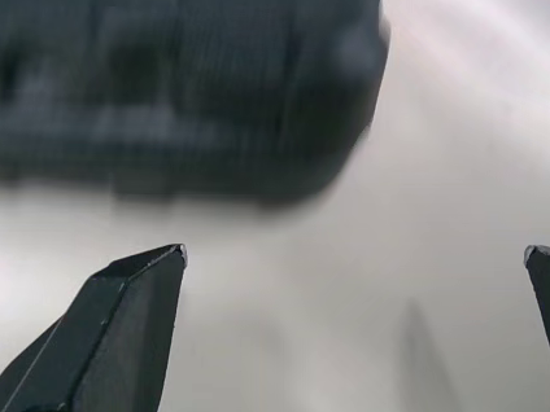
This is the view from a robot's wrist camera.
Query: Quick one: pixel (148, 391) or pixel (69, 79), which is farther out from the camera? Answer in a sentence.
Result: Pixel (69, 79) lies farther out.
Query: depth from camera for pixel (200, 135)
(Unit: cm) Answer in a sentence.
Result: It's 14.8 cm away.
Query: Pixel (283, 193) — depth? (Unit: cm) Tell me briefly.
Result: Estimated at 15.3 cm.
